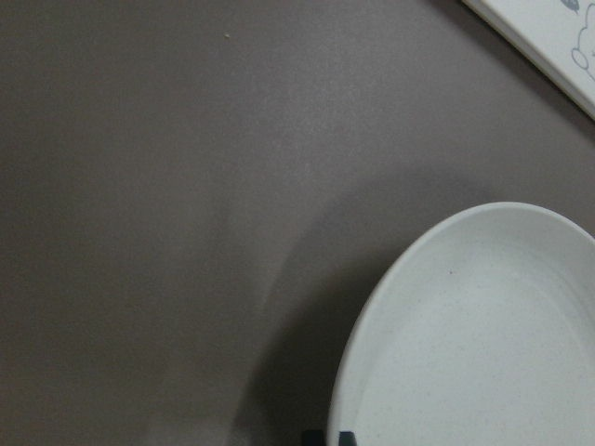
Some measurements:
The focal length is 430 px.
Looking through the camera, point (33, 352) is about 13.4 cm away.
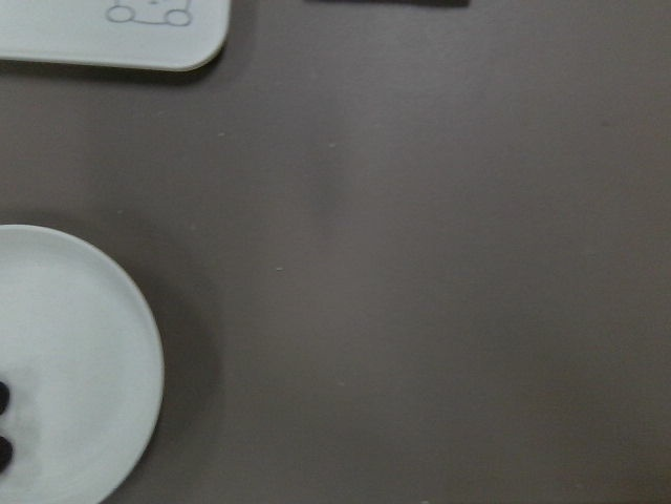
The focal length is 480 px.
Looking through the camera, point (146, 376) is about 33.5 cm away.
